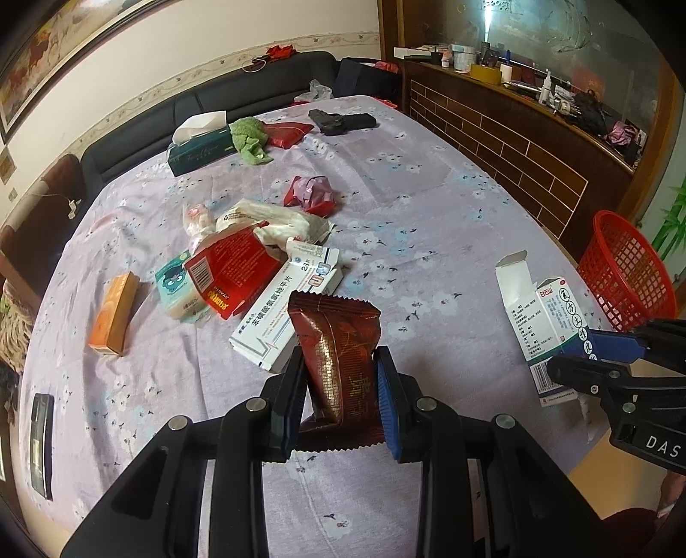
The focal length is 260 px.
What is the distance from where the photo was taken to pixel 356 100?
592 mm

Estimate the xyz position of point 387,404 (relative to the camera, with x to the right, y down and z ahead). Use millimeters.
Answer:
(15, 39, 79)

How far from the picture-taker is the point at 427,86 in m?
0.842

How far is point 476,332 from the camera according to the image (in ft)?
0.666

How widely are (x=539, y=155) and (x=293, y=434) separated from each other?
32.08 inches

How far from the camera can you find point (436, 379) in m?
0.185

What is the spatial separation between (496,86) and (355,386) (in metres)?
0.871

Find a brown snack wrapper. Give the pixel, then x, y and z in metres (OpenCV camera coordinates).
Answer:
(338,356), at (-0.001, 0.027, 0.097)

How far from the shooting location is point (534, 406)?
6.06 inches

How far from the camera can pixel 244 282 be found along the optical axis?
22.4 cm

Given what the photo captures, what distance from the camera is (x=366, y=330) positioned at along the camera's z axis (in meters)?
0.107

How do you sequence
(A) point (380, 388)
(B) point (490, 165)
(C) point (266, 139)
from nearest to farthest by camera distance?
1. (A) point (380, 388)
2. (C) point (266, 139)
3. (B) point (490, 165)

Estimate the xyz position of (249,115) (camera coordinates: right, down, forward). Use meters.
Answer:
(-0.508, -0.940, 1.172)

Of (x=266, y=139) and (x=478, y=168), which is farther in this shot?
(x=266, y=139)

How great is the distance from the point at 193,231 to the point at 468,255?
312 mm

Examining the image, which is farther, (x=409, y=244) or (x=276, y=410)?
(x=409, y=244)

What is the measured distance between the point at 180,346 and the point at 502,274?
28.3 cm

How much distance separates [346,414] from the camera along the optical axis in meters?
0.090
